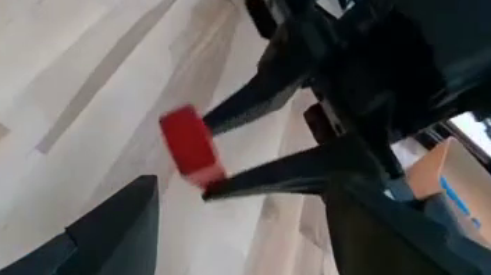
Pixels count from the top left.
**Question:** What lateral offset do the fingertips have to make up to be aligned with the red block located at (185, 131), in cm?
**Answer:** left: 1.5

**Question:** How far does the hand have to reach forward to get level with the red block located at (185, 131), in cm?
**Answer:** 5.4

